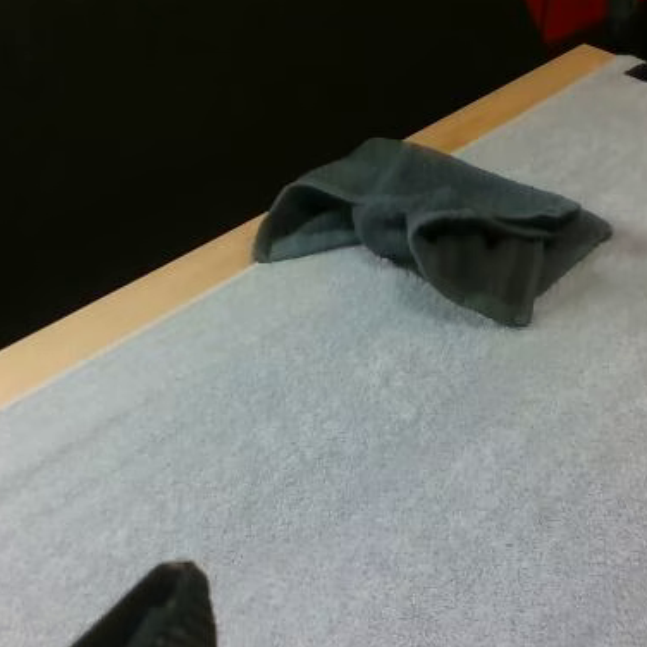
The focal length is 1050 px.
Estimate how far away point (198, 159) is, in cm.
113.7
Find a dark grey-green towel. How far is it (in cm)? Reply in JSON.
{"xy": [489, 238], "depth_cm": 66.5}
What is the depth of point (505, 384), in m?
0.609
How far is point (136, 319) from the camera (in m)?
0.701
